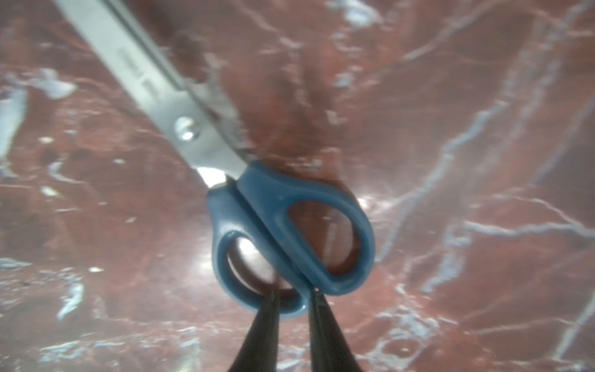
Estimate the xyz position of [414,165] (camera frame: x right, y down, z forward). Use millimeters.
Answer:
(48, -7, 81)

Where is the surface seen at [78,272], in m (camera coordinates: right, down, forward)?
(-0.108, 0.042, 0.105)

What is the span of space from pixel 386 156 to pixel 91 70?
11.1cm

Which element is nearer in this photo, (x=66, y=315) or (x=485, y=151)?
(x=485, y=151)

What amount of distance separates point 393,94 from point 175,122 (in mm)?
77

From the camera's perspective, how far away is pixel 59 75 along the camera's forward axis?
0.243 ft

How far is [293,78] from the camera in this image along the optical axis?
0.237 feet

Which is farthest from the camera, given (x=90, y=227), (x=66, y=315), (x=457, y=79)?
(x=66, y=315)

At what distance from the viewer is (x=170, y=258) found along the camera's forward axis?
10.0cm

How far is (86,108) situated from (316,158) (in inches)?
3.45

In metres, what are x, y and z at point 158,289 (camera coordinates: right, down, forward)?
(-0.069, 0.051, 0.107)

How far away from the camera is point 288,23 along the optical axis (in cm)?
6.7

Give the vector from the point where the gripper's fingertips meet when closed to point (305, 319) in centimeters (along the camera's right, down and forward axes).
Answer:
(0.6, 1.8, 1.7)

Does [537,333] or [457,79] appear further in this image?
[537,333]

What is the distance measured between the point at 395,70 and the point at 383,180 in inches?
1.45

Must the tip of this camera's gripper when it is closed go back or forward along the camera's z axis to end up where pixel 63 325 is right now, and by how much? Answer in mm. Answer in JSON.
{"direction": "forward", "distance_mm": 24}

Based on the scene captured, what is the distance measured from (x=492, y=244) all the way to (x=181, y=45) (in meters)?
0.144

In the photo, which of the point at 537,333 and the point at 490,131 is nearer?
the point at 490,131

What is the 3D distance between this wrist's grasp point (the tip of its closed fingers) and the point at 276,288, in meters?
0.012

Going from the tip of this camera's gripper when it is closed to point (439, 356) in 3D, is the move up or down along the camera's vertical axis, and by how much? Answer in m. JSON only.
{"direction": "down", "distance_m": 0.042}

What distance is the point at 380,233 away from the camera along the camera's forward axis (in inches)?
3.63

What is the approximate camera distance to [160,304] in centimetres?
11.1

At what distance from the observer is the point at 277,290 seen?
104 millimetres

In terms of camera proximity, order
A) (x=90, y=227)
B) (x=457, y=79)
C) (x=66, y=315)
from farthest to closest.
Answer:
1. (x=66, y=315)
2. (x=90, y=227)
3. (x=457, y=79)

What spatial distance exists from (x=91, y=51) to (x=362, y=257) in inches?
4.96

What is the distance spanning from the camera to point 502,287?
10.0 cm

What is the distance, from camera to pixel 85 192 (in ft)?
0.293
